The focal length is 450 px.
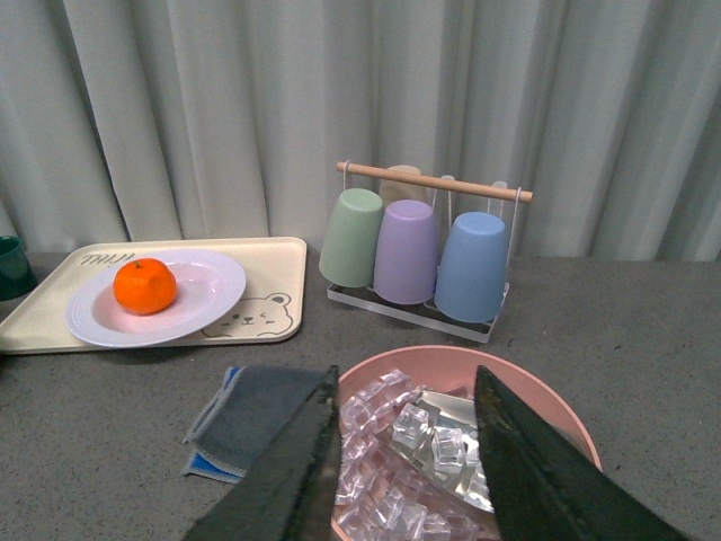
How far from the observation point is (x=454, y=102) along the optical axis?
2.153 feet

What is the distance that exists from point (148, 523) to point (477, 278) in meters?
0.38

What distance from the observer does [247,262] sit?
721 mm

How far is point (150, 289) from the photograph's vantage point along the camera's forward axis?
57.2cm

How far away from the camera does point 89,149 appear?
667mm

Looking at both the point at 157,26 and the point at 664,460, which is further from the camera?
the point at 157,26

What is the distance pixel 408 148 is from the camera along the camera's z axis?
0.68 metres

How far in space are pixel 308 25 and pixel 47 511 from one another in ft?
1.94

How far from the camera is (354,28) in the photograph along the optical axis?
23.13 inches

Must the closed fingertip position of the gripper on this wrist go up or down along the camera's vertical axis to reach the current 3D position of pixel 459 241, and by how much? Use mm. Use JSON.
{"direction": "up", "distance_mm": 59}

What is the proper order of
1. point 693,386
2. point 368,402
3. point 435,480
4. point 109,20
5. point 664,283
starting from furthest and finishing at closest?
point 664,283 → point 109,20 → point 693,386 → point 368,402 → point 435,480

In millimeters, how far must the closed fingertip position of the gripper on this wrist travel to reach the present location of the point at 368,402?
280

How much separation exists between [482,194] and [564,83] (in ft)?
0.84

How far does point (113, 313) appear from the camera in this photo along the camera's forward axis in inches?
23.08

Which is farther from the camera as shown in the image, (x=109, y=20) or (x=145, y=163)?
(x=145, y=163)

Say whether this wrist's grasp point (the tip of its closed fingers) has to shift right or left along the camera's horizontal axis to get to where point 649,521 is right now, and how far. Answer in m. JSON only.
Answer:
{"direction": "right", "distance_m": 0.033}

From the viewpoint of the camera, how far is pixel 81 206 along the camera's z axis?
716 millimetres

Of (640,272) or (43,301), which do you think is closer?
(43,301)

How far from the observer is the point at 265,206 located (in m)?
0.75

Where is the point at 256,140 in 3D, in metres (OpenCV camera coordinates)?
(-0.159, -0.207, 0.682)

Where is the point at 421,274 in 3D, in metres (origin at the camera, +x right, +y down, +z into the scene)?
(0.070, -0.002, 0.516)

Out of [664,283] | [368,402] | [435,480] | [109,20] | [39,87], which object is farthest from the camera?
[664,283]

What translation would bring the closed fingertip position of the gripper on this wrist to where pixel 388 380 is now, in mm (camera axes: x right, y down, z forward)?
(15, 66, 280)

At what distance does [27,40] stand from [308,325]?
0.52 meters

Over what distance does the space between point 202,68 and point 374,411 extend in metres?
0.50

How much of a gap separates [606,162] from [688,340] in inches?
11.04

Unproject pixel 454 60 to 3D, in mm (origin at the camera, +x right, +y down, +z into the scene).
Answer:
(130, -299, 617)
